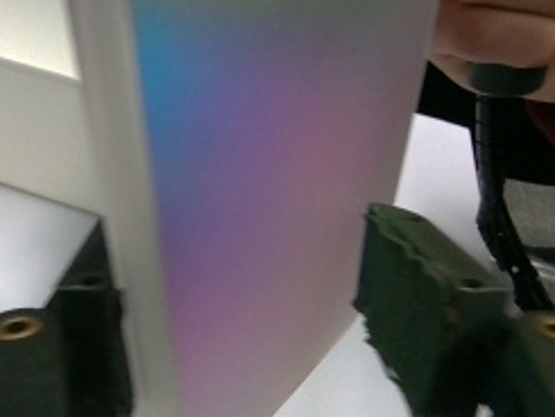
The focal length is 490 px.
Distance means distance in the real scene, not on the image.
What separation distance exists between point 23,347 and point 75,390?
0.055 feet

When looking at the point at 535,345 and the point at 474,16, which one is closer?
the point at 535,345

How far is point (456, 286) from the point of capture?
0.262 ft

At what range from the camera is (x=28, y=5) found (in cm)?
30.7

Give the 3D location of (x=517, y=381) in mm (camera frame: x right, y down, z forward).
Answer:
(34, 25, 73)

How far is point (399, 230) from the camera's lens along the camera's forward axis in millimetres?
99

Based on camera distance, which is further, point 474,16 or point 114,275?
point 474,16

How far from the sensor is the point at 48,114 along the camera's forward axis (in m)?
0.246

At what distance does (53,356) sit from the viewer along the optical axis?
0.060 m

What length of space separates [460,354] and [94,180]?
0.771 ft

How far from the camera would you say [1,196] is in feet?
0.943

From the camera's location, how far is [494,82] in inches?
7.32

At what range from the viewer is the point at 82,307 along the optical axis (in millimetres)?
71

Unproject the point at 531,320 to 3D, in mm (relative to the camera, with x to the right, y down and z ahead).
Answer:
(38, 17, 78)

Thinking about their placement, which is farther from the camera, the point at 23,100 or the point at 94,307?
the point at 23,100

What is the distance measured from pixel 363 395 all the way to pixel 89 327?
0.206m

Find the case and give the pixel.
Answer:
[266, 182]

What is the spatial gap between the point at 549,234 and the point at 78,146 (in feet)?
4.920
